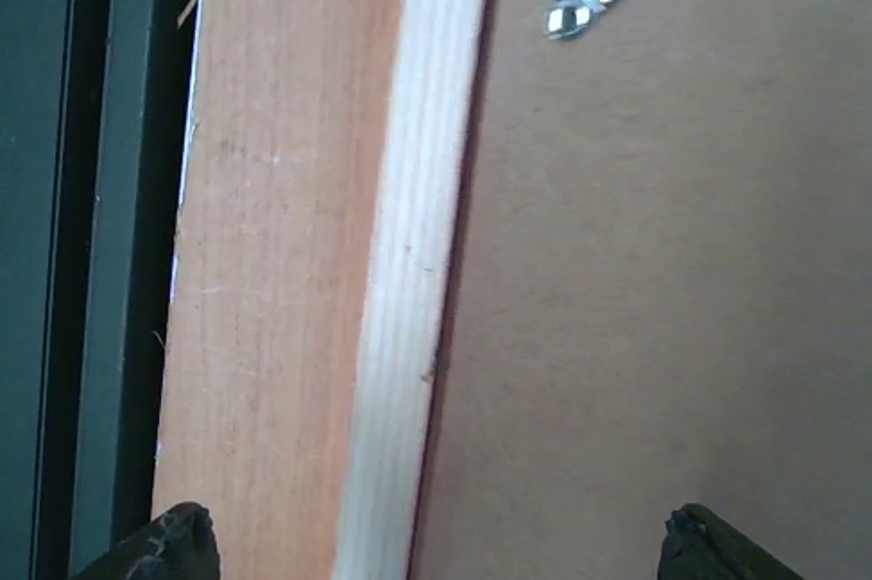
Reaching the brown backing board at (727, 296) means the fingers travel 0.06 metres to the right, 0.01 metres up and 0.05 metres forward.
